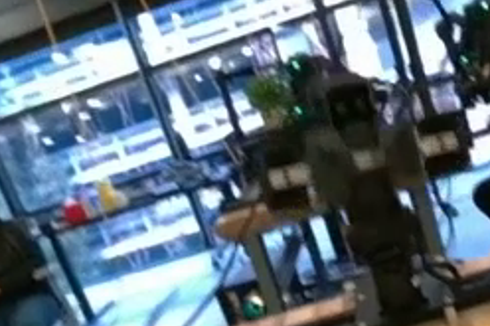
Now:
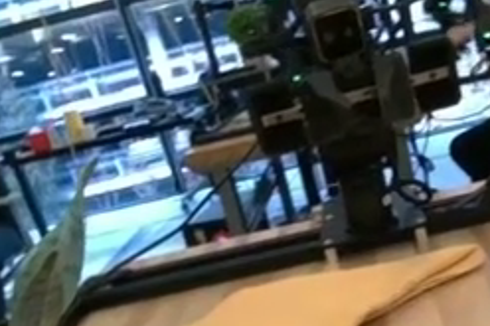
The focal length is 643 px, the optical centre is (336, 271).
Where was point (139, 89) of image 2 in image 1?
[164, 149]
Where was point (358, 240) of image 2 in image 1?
[391, 322]
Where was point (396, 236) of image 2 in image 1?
[426, 314]
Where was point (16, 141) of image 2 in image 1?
[51, 211]
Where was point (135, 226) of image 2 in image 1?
[169, 285]
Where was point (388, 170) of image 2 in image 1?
[414, 252]
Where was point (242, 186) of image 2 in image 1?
[270, 243]
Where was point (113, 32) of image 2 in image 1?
[137, 96]
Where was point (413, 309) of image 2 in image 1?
out of view
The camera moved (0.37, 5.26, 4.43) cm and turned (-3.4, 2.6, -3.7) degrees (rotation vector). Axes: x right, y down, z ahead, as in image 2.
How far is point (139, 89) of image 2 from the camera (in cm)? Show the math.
Same point in image 1: (164, 149)
Lens distortion: small
With the camera's turn undone = (164, 149) rotated by (3.4, -2.6, 3.7) degrees = (139, 95)
Shift in y = 95 − 89 = 6 px, too small to triangulate
Depth by eye ≈ 415.7 cm
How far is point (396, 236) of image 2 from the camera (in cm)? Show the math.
Same point in image 1: (426, 314)
Lens distortion: small
With the camera's turn undone = (426, 314) rotated by (3.4, -2.6, 3.7) degrees = (395, 280)
Shift in y = 280 − 236 = 44 px
Pixels from centre = 280 − 271 = 9 px
Depth = (focal length × move down − pixels from centre × move ahead) / shift = (643 × 5.26 − 9 × 4.43) / 44 = (3382.18 − 39.87) / 44 = 3342.31 / 44 = 76.0 cm
